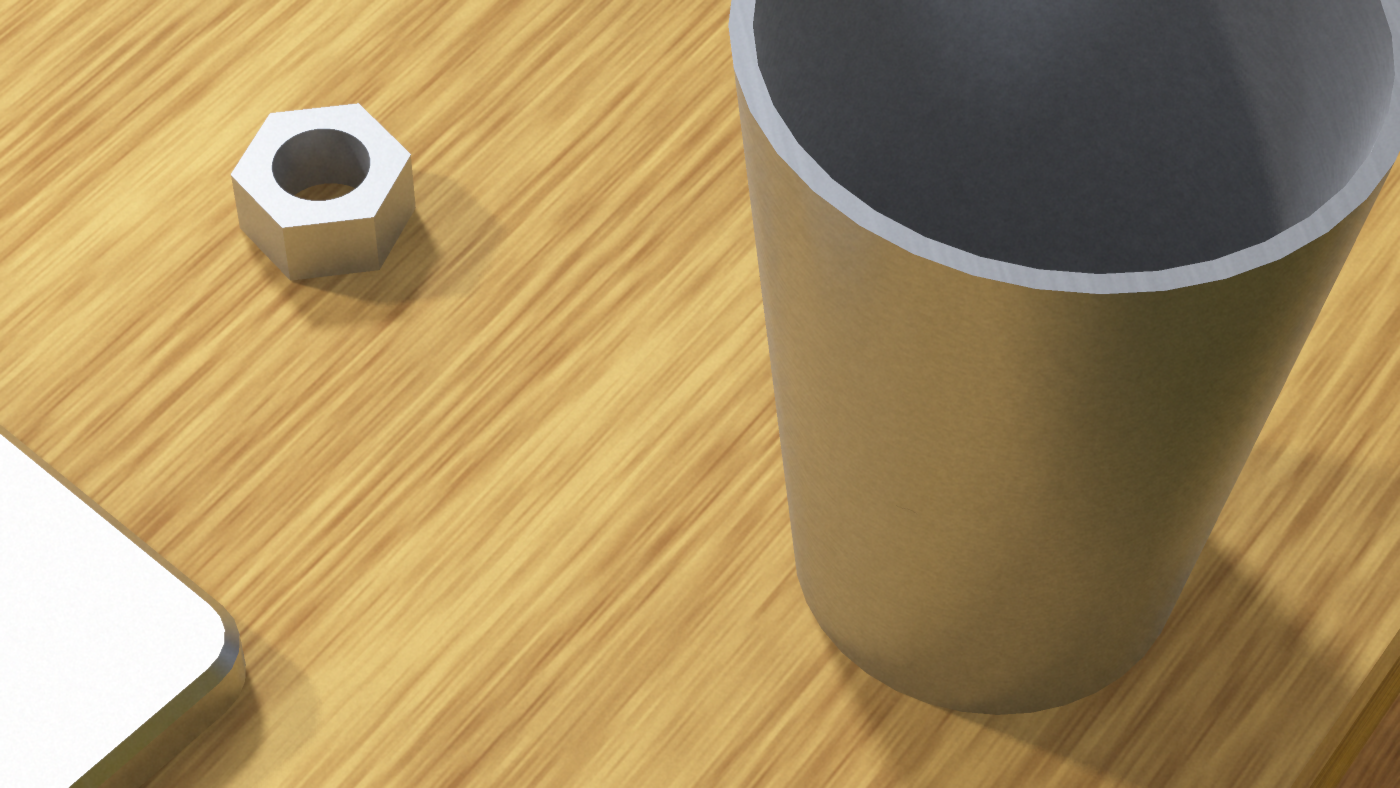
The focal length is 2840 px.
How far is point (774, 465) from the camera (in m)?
0.448
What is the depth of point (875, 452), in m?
0.370
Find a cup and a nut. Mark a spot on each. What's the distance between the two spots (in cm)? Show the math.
Cup: pixel (1023, 398), depth ≈ 34.4 cm
Nut: pixel (317, 160), depth ≈ 47.8 cm
Difference across the image ≈ 11.1 cm
Depth difference = 47.8 - 34.4 = 13.4 cm
Distance = √(difference across the image² + depth difference²) = √(11.1² + 13.4²) = 17.4 cm
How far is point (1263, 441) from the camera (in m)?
0.452
